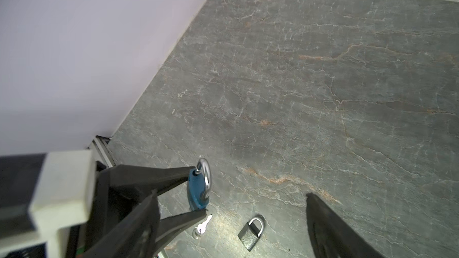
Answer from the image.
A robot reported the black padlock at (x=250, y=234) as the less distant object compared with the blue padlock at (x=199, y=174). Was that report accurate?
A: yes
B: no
B
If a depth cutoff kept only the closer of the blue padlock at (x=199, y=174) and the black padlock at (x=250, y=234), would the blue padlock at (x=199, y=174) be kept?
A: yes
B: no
A
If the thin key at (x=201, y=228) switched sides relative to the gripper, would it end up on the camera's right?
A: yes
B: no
A
